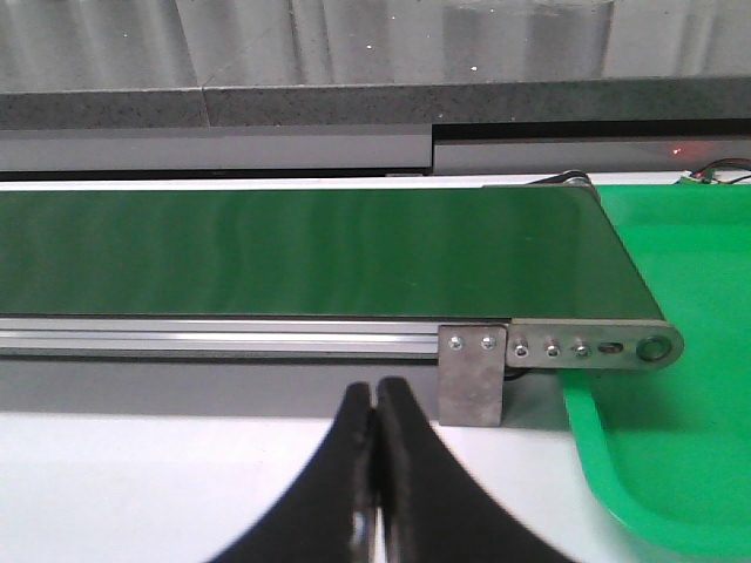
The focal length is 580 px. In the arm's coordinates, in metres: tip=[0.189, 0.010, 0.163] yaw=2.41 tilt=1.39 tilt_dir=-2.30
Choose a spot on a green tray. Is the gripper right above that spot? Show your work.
Green tray: at (663, 436)
Where the gripper would land: below the image
Error right in the image ≈ 0.142 m
Error up in the image ≈ 0.129 m
Image right, in the arm's axes = (cos(yaw), sin(yaw)) = (cos(2.41), sin(2.41)) = (-0.744, 0.668)
Image up, in the arm's axes = (-sin(yaw), cos(yaw)) = (-0.668, -0.744)
Move = error right × image right + error up × image up = 0.142 × (-0.744, 0.668) + 0.129 × (-0.668, -0.744) = (-0.192, -0.001) m
New position = tip + move = (0.189, 0.010) + (-0.192, -0.001) = (-0.003, 0.009) m
Length of the move = √((-0.192)² + (-0.001)²) = 0.192 m
Lined up (within 0.02 m)? 0.192 ≥ 0.02, so no
